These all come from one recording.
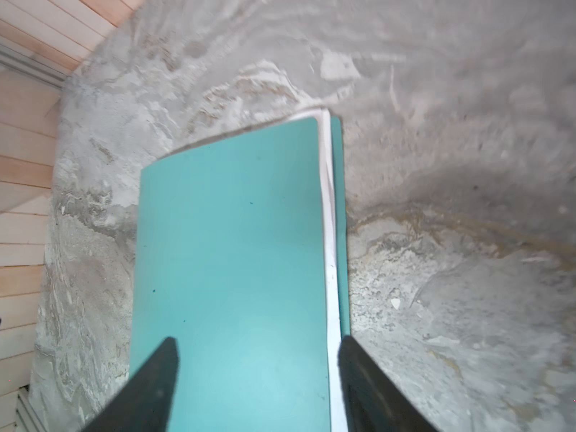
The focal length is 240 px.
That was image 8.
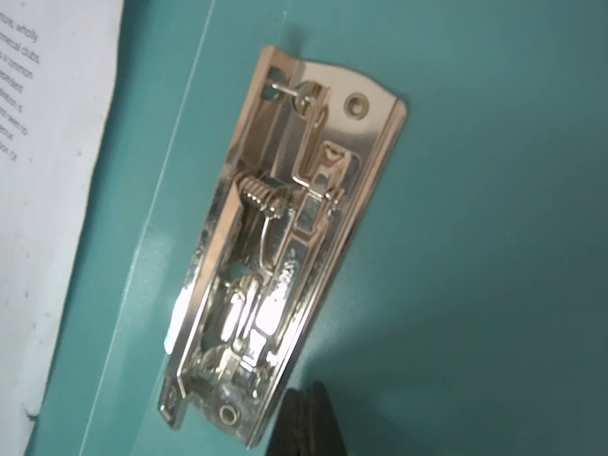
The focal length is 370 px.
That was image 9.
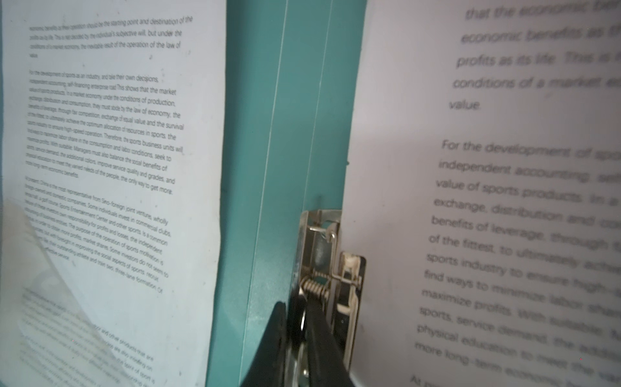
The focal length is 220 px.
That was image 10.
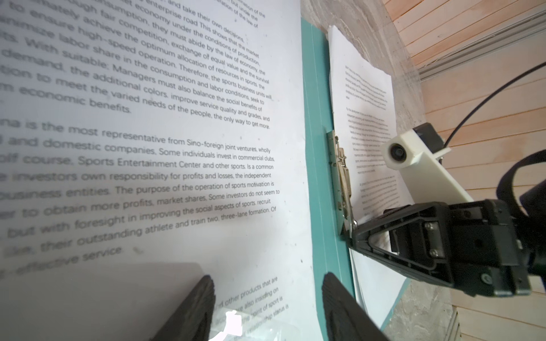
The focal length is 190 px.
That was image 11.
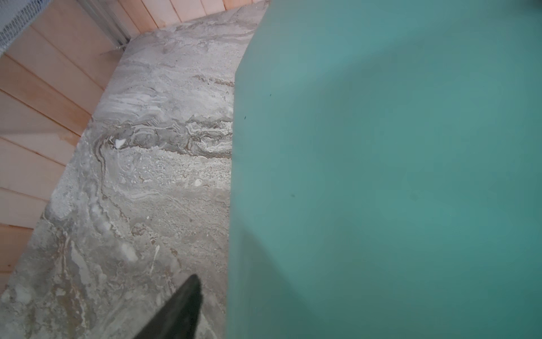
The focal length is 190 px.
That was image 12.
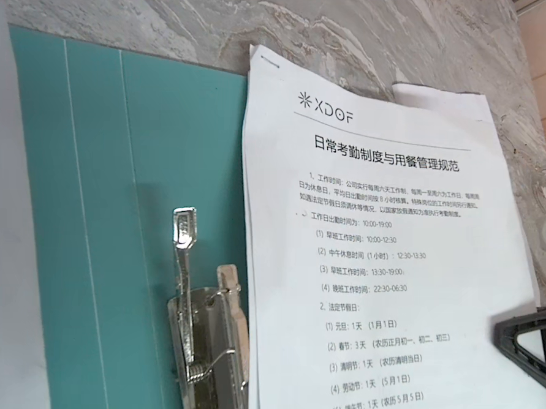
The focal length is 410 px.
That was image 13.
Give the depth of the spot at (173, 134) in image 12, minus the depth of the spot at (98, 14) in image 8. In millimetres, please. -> -113
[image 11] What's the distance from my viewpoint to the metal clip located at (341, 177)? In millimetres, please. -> 189
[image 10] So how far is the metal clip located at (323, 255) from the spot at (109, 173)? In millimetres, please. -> 136
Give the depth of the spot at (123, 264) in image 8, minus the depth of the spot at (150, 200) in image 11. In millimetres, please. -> 228
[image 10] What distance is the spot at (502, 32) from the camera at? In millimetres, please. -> 71
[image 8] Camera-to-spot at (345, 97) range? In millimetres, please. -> 184
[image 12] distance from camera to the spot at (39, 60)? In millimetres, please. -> 357
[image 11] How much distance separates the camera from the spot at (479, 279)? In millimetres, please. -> 143
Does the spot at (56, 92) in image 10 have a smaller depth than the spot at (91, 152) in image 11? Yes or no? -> No
